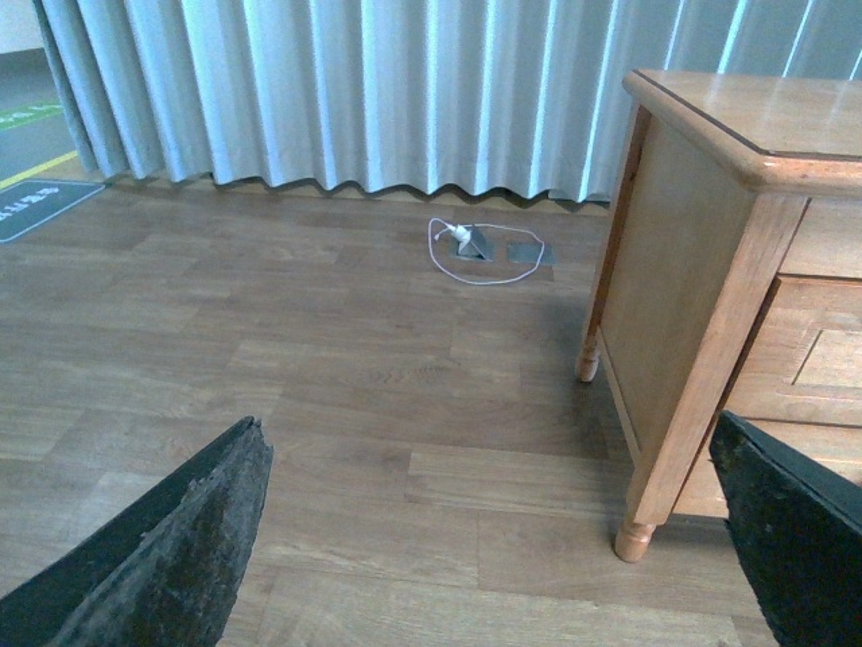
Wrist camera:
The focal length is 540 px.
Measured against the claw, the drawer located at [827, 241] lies right.
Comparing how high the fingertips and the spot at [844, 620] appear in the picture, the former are higher.
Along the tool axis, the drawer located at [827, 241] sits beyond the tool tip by 31 cm.
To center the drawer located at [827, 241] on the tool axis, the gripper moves 29 cm right and 8 cm down.
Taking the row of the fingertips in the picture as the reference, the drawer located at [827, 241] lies above it.
